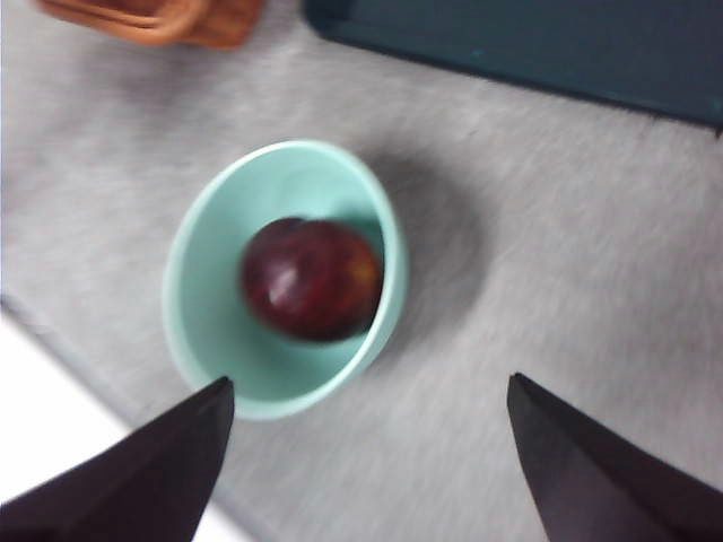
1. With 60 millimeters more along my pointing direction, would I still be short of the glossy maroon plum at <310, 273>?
Yes
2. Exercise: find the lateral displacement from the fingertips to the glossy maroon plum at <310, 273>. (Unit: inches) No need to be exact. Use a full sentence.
The left/right gap between the gripper fingers and the glossy maroon plum at <310, 273> measures 1 inch left.
